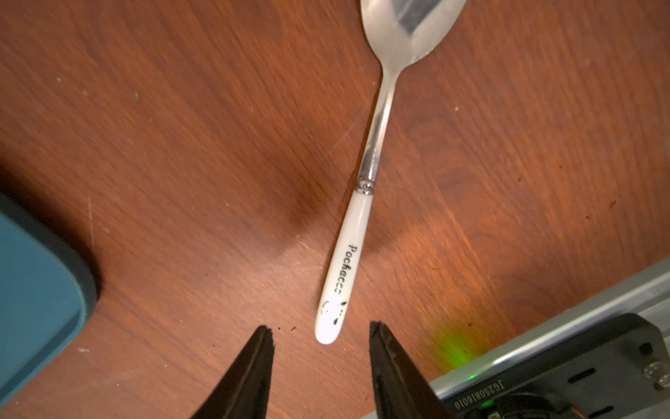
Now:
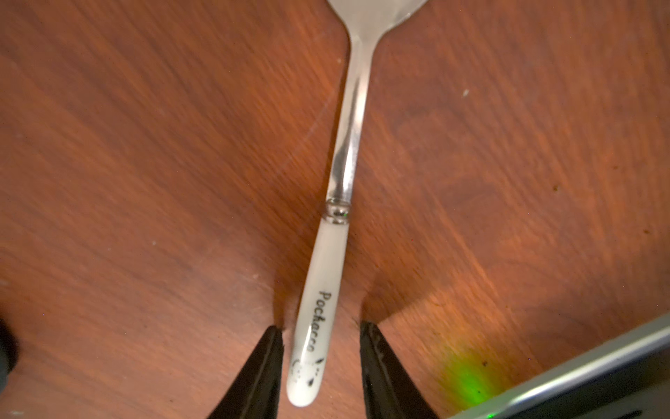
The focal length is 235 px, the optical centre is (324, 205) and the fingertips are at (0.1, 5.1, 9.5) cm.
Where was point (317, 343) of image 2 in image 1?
[343, 287]
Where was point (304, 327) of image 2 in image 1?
[334, 273]
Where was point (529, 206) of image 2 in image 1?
[501, 192]
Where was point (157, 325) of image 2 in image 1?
[216, 274]
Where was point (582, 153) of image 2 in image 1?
[537, 155]
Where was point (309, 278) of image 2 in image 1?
[341, 235]
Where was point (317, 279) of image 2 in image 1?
[347, 235]
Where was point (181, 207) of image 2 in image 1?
[252, 178]
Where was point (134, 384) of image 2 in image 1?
[186, 327]
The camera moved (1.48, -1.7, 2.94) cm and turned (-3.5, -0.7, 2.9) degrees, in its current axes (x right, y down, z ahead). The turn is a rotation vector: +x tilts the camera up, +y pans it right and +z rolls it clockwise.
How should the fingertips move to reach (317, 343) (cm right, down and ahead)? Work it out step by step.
Same point in image 1: (343, 287)
Lens distortion: small
Corrected for the turn = (343, 287) rotated by (3.5, 0.7, -2.9) degrees = (349, 270)
Shift in y = 270 - 343 = -73 px
Pixels from centre = 270 - 205 = 65 px
Depth = (focal length * move down - pixels from centre * move ahead) / shift = (235 * (-1.7) - 65 * 2.94) / (-73) = (-399.5 - 191.1) / (-73) = -590.6 / (-73) = 8.1 cm
Right of the camera ~ -0.2 cm
Down from the camera ~ 4.4 cm
From the fingertips = (right, down, depth) - fingertips = (-0.2, 4.4, 8.1) - (0.1, 5.1, 9.5) = (-0.3, -0.7, -1.4) cm
Would closing now pinch that exact spot? maybe
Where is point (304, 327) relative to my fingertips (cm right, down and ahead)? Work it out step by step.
Same point in image 1: (334, 273)
Lens distortion: small
Corrected for the turn = (334, 273) rotated by (3.5, 0.7, -2.9) degrees = (340, 257)
Shift in y = 257 - 327 = -70 px
Pixels from centre = 257 - 205 = 52 px
Depth = (focal length * move down - pixels from centre * move ahead) / shift = (235 * (-1.7) - 52 * 2.94) / (-70) = (-399.5 - 152.88) / (-70) = -552.38 / (-70) = 7.9 cm
Right of the camera ~ -0.7 cm
Down from the camera ~ 3.8 cm
From the fingertips = (right, down, depth) - fingertips = (-0.7, 3.8, 7.9) - (0.1, 5.1, 9.5) = (-0.8, -1.3, -1.6) cm
Would closing now pinch that exact spot? no
